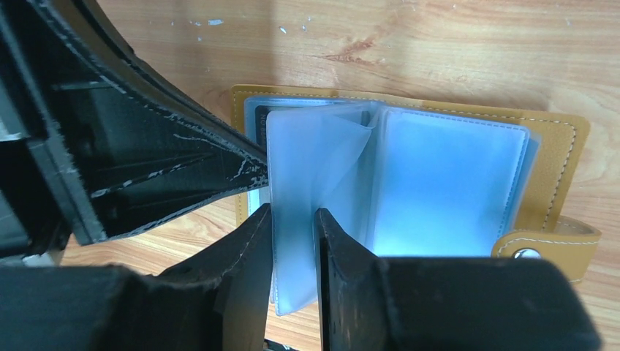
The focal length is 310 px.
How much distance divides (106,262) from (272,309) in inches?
5.87

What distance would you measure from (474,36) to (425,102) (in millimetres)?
33

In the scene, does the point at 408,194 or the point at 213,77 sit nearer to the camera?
the point at 408,194

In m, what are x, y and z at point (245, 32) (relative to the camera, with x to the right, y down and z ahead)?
(-0.032, -0.073, 0.162)

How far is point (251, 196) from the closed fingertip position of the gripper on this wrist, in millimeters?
48

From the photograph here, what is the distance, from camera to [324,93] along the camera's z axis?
0.160 metres

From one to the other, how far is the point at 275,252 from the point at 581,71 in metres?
0.147

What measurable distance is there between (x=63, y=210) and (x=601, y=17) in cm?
21.3

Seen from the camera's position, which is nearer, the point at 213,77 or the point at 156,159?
the point at 156,159

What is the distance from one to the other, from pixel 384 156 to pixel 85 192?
12.0cm

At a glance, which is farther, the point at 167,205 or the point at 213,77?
the point at 213,77

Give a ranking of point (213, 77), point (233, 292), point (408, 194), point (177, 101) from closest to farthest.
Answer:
point (233, 292)
point (177, 101)
point (408, 194)
point (213, 77)

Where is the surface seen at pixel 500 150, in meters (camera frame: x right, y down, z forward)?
(0.080, -0.010, 0.128)

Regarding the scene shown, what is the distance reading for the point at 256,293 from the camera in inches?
3.98

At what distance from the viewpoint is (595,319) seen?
158 mm

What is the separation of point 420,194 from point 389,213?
1.8 centimetres

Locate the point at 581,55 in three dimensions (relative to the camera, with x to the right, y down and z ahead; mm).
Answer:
(111, -47, 125)

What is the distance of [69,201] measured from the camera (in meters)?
0.109

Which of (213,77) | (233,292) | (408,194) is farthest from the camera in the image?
(213,77)

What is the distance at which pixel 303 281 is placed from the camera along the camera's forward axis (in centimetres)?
14.9

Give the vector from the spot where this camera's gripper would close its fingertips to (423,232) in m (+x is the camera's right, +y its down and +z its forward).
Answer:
(0.062, 0.011, 0.002)

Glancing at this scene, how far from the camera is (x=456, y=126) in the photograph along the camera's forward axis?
0.435 feet

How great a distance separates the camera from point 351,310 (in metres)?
0.051

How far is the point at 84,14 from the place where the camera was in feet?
0.349

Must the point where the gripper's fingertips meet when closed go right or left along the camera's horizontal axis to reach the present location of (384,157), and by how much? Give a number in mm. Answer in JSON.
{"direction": "right", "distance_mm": 42}

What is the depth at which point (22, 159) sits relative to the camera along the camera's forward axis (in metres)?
0.098

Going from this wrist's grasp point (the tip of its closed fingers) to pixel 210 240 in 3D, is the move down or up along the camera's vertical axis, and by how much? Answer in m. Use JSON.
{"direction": "down", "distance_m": 0.028}
